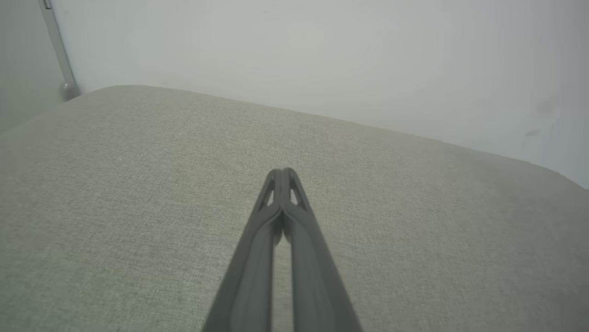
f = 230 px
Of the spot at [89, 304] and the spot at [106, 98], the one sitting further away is the spot at [106, 98].
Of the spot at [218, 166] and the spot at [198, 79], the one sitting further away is the spot at [198, 79].
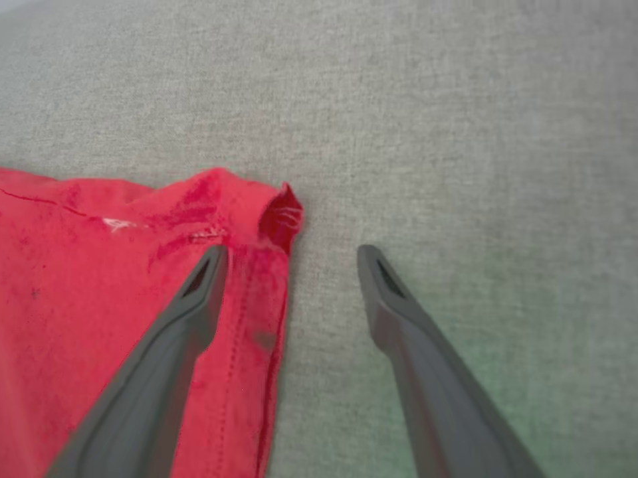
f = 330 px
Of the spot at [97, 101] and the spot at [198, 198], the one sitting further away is the spot at [97, 101].
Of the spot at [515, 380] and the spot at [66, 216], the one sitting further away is the spot at [66, 216].
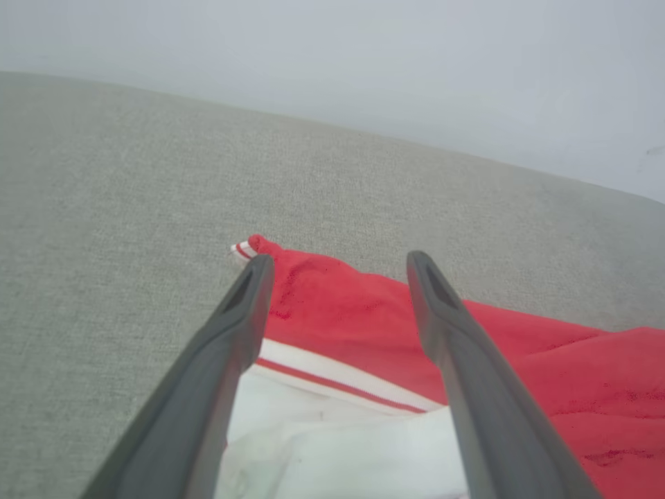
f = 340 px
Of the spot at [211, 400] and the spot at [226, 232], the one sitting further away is the spot at [226, 232].
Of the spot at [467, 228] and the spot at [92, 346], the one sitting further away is the spot at [467, 228].
